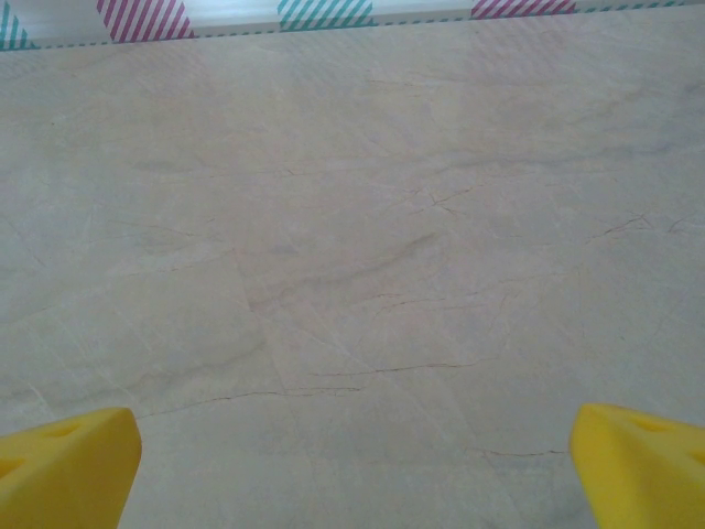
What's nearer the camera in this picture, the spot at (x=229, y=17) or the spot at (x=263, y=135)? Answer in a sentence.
Comparing the spot at (x=229, y=17) and the spot at (x=263, y=135), the smaller distance from the camera belongs to the spot at (x=263, y=135).
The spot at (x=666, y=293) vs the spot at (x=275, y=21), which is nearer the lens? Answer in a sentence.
Looking at the spot at (x=666, y=293) and the spot at (x=275, y=21), what sits nearer the lens is the spot at (x=666, y=293).
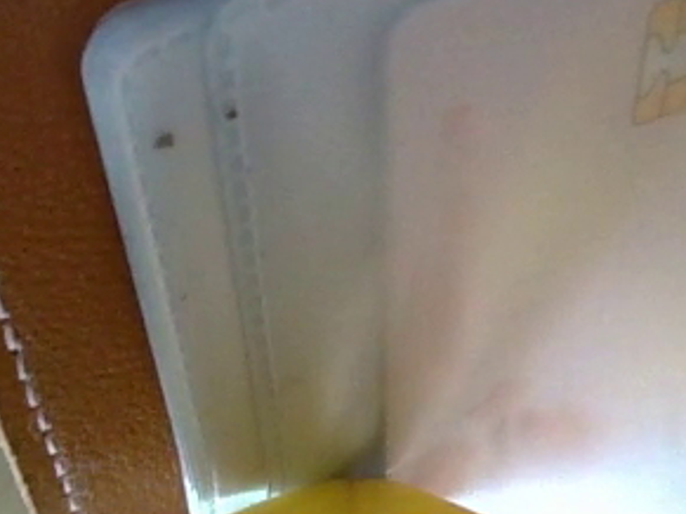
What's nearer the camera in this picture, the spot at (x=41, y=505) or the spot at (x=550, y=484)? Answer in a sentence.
Comparing the spot at (x=41, y=505) and the spot at (x=550, y=484), the smaller distance from the camera belongs to the spot at (x=41, y=505).
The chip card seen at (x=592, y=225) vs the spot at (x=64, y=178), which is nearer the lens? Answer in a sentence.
Looking at the chip card seen at (x=592, y=225) and the spot at (x=64, y=178), what sits nearer the lens is the spot at (x=64, y=178).
